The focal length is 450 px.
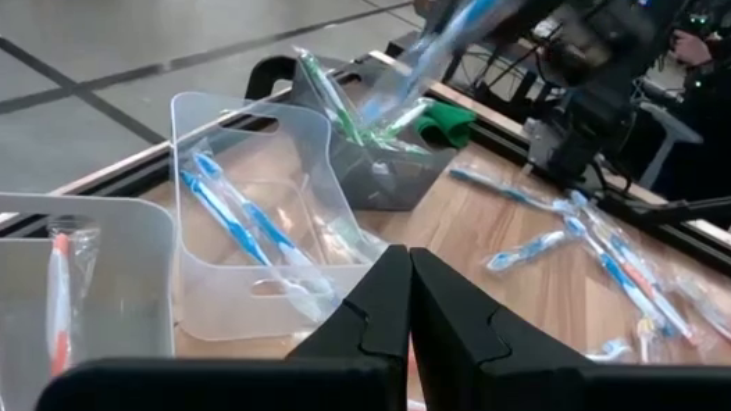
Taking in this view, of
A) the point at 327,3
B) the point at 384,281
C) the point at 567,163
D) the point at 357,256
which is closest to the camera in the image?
the point at 384,281

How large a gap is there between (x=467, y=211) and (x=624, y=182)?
33.9cm

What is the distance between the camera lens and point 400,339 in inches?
2.55

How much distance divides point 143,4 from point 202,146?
2949 mm

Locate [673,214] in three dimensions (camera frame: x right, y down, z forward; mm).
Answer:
(451, 13, 654)

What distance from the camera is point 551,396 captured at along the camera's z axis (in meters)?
0.041

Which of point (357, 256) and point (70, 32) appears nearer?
point (357, 256)

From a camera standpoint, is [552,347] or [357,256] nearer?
[552,347]

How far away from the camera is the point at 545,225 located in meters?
0.585

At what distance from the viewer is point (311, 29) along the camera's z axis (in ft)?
11.442

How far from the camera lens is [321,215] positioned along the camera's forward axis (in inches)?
16.37

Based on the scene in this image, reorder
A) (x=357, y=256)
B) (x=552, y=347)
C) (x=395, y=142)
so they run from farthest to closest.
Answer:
(x=395, y=142) → (x=357, y=256) → (x=552, y=347)

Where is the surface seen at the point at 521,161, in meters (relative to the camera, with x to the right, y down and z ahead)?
(0.244, -0.069, 0.702)

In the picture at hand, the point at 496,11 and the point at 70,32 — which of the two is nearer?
the point at 496,11

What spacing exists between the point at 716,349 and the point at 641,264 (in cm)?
11.9

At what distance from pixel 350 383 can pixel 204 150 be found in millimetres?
394

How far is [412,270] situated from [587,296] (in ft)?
1.545

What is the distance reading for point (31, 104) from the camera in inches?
66.99

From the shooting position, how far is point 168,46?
97.42 inches

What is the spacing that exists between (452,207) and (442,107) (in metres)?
0.197

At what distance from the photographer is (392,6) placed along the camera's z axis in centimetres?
496.5

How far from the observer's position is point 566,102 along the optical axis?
66.0 cm

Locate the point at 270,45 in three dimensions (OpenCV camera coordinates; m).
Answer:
(-0.639, -1.079, 2.998)
